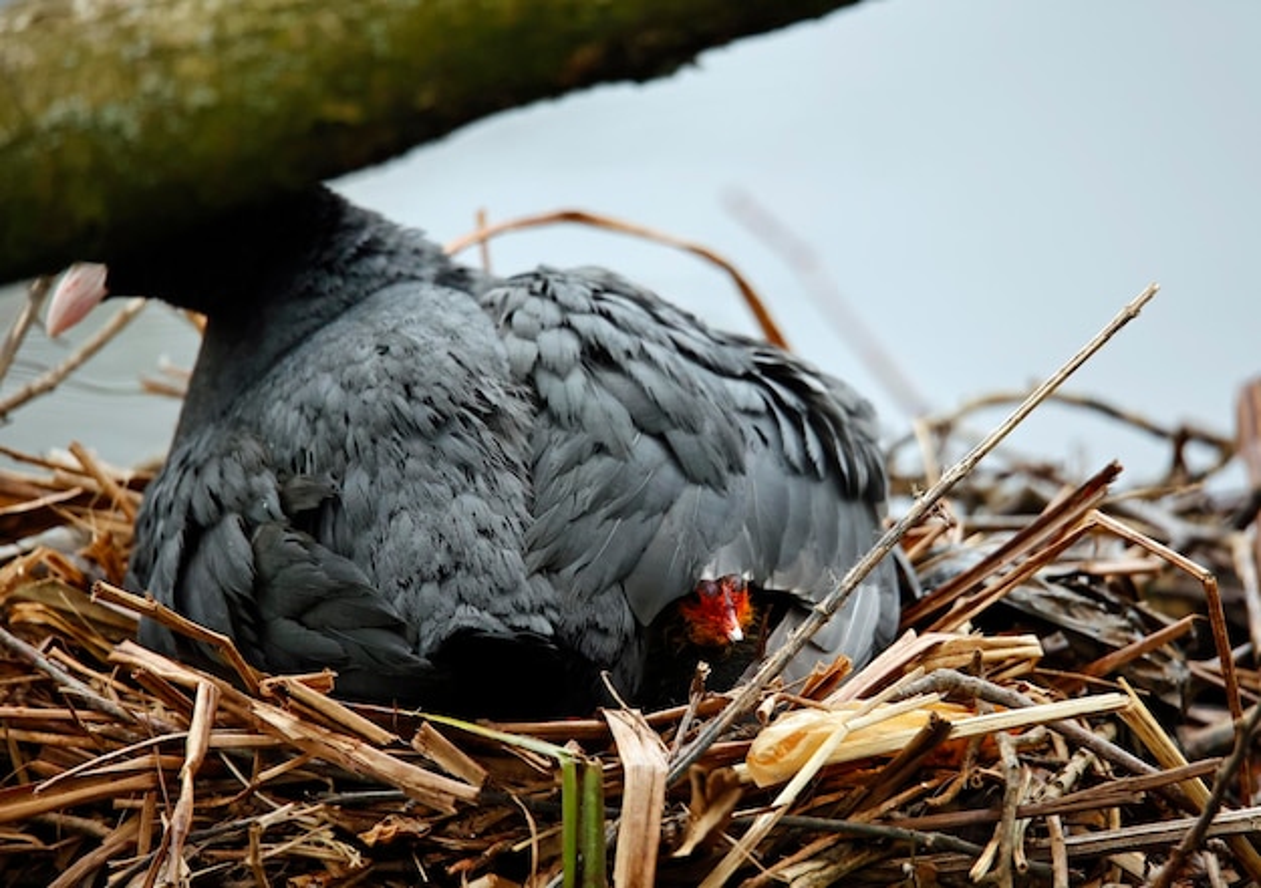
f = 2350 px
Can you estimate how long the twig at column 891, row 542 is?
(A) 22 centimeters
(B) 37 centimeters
(A)
